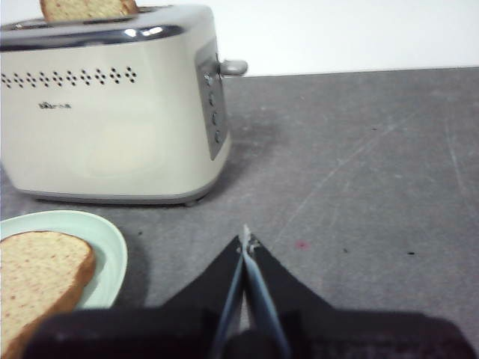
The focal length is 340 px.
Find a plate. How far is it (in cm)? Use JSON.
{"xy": [87, 226], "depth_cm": 32.3}
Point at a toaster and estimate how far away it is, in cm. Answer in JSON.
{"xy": [114, 111], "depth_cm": 30.1}
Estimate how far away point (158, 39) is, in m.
0.27
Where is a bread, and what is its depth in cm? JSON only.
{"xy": [47, 265], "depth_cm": 28.0}
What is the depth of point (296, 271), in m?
0.28
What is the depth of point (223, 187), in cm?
39.2
